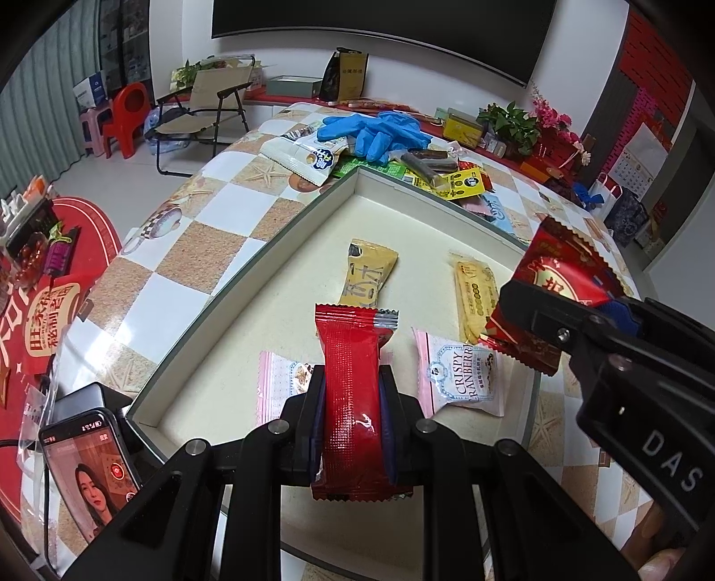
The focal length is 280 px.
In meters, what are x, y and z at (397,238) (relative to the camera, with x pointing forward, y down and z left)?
(0.243, -0.061, -0.042)

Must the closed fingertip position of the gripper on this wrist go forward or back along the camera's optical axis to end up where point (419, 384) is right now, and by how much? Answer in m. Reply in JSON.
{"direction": "forward", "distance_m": 0.020}

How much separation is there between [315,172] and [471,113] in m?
1.406

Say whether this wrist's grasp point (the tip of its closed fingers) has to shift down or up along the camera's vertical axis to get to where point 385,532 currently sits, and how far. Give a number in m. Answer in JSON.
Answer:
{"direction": "down", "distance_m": 0.097}

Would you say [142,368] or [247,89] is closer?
[142,368]

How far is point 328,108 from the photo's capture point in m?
0.421

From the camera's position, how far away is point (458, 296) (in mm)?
205

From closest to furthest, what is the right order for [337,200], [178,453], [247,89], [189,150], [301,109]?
[178,453] → [337,200] → [301,109] → [247,89] → [189,150]

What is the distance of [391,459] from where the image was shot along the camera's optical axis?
7.2 centimetres

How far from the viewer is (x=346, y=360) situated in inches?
4.43

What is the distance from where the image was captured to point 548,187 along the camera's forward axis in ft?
2.394

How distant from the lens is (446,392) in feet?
0.475

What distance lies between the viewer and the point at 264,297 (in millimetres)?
192

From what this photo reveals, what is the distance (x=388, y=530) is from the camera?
119mm

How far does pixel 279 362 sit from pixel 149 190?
4.934 feet

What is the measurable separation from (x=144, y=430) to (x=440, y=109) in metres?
1.585

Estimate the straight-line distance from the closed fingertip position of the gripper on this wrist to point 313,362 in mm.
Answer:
46

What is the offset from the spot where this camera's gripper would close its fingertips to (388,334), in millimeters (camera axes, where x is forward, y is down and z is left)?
(-3, -21, -18)

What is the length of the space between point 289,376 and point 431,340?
0.086m

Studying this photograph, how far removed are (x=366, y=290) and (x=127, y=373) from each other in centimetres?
18.4

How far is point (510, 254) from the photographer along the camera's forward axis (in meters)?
0.237

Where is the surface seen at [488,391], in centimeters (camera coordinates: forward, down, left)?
(15.1, 5.4, -8.6)

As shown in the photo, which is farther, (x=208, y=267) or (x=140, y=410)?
(x=208, y=267)

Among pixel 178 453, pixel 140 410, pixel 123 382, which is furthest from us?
pixel 123 382

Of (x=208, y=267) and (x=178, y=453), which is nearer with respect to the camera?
(x=178, y=453)

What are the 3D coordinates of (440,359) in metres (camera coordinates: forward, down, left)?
(0.156, 0.032, -0.054)

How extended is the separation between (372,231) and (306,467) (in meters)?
0.214
